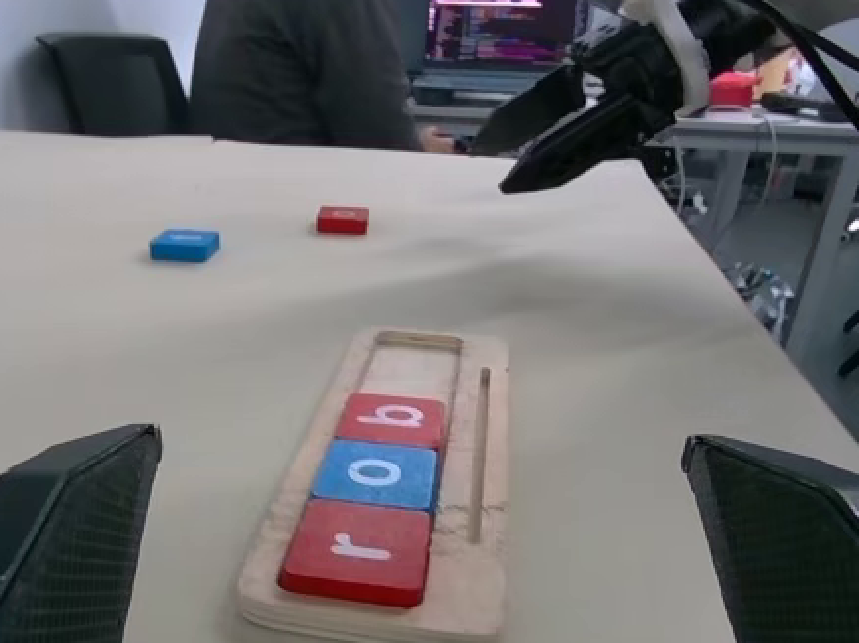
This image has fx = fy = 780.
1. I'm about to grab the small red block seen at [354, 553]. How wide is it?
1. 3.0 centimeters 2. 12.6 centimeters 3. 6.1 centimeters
1.
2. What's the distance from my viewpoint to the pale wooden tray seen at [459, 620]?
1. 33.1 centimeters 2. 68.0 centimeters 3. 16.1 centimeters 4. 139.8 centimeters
3.
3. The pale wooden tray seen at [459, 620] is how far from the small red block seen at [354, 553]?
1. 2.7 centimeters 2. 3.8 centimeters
1.
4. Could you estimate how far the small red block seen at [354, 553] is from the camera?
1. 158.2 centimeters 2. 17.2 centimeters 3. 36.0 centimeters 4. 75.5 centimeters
2.
